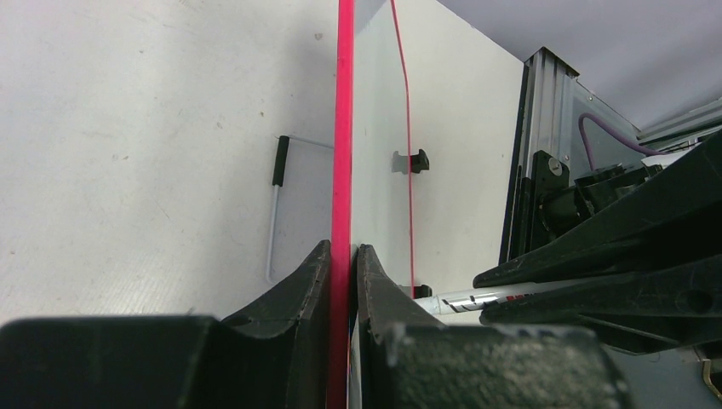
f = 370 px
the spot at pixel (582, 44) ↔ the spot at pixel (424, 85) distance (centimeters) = 33.6
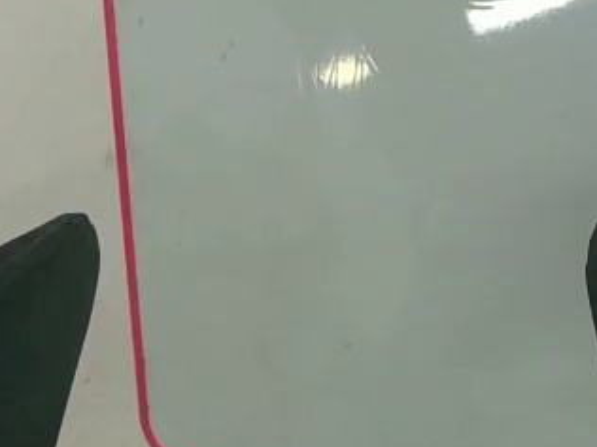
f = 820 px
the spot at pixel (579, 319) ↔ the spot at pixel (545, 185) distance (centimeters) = 5.3
